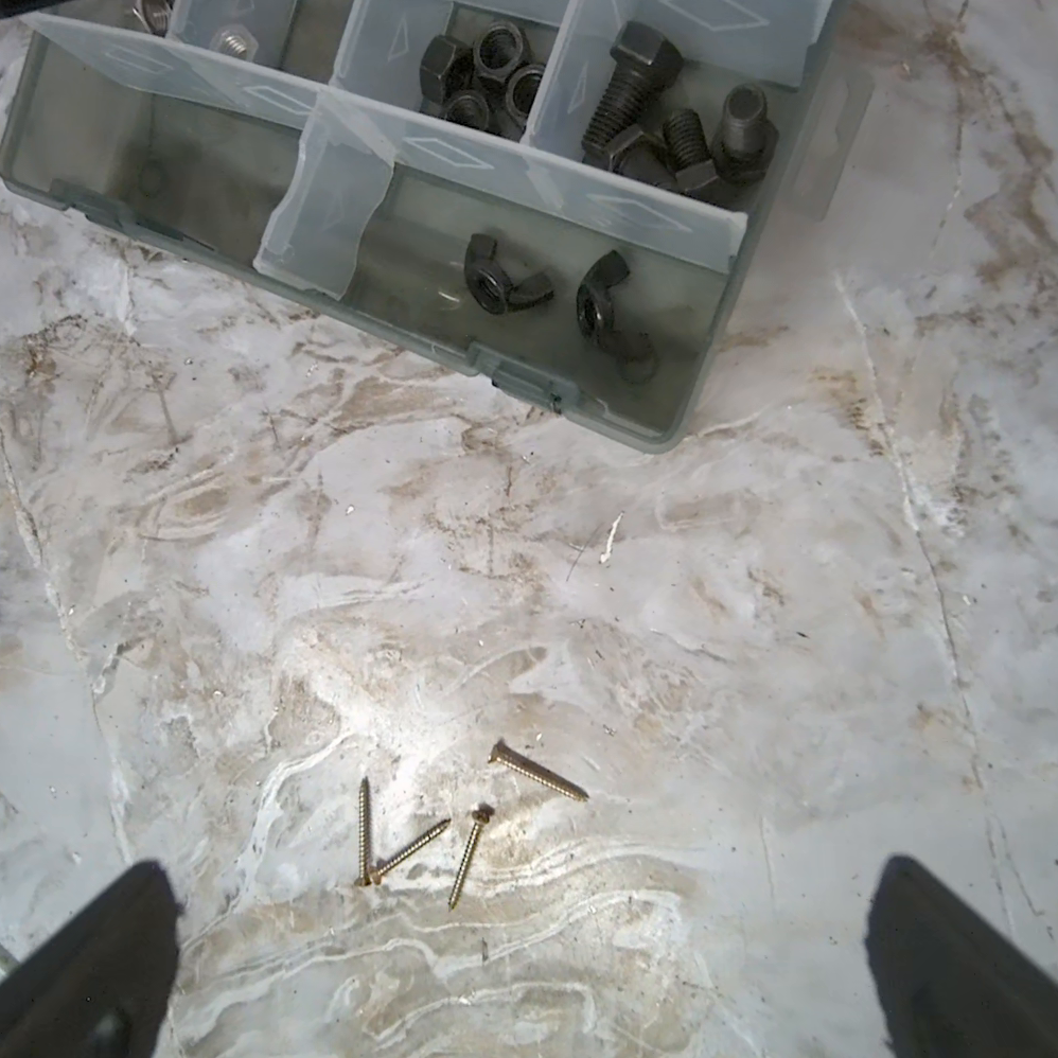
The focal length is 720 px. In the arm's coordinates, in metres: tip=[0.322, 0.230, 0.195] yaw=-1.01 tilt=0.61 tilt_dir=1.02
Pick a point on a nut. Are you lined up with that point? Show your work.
Nut: pixel (444, 60)
Spot straight below the gripper: (662, 668)
Gap right in the image ≈ -0.072 m
Gap up in the image ≈ 0.212 m
Image right, in the arm's axes = (cos(yaw), sin(yaw)) = (cos(-1.01), sin(-1.01)) = (0.532, -0.847)
Image up, in the arm's axes = (-sin(yaw), cos(yaw)) = (0.847, 0.532)
Move = gap right · image right + gap up · image up = -0.072 · (0.532, -0.847) + 0.212 · (0.847, 0.532) = (0.141, 0.174) m
New position = tip + move = (0.322, 0.230) + (0.141, 0.174) = (0.463, 0.404) m
Length of the move = √(0.141² + 0.174²) = 0.224 m
Lined up (within 0.02 m)? 0.224 ≥ 0.02, so no
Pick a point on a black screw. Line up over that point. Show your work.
Black screw: pixel (641, 52)
Spot straight below the gripper: (662, 668)
Gap right in the image ≈ 0.001 m
Gap up in the image ≈ 0.199 m
Image right, in the arm's axes = (cos(yaw), sin(yaw)) = (cos(-1.01), sin(-1.01)) = (0.532, -0.847)
Image up, in the arm's axes = (-sin(yaw), cos(yaw)) = (0.847, 0.532)
Move = gap right · image right + gap up · image up = 0.001 · (0.532, -0.847) + 0.199 · (0.847, 0.532) = (0.169, 0.105) m
New position = tip + move = (0.322, 0.230) + (0.169, 0.105) = (0.491, 0.335) m
Length of the move = √(0.169² + 0.105²) = 0.199 m
Already lined up (within 0.02 m)? 0.199 ≥ 0.02, so no
